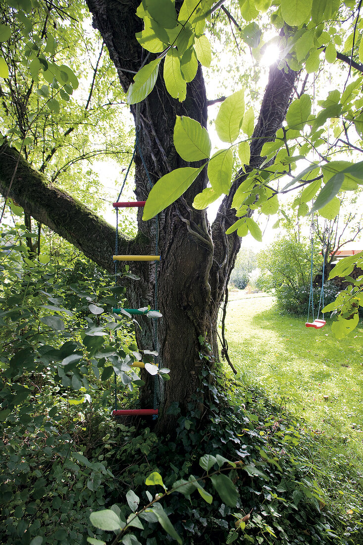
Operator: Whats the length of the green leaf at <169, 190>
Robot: 4.7 in
